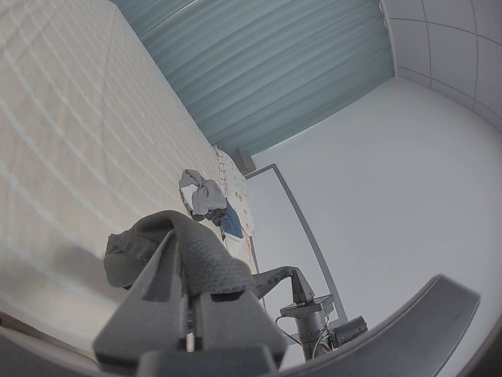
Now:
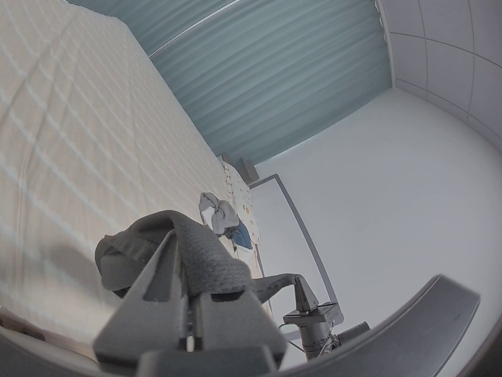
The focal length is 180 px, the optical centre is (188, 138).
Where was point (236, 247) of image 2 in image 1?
[225, 236]
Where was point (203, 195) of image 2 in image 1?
[185, 172]
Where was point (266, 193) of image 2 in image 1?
[263, 184]
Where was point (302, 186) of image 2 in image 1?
[301, 175]
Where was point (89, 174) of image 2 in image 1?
[34, 110]
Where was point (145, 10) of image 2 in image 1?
out of view
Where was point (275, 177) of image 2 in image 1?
[272, 167]
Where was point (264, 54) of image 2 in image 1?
[259, 37]
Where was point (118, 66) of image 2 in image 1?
[98, 33]
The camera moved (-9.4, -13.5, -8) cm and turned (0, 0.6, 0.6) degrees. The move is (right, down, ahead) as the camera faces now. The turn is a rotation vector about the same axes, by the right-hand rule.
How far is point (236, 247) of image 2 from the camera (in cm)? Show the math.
In image 1: (225, 236)
Lens distortion: too large to triangulate
Depth ≈ 91.0 cm
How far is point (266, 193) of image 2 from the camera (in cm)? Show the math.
In image 1: (263, 184)
Lens distortion: too large to triangulate
Depth ≈ 168.5 cm
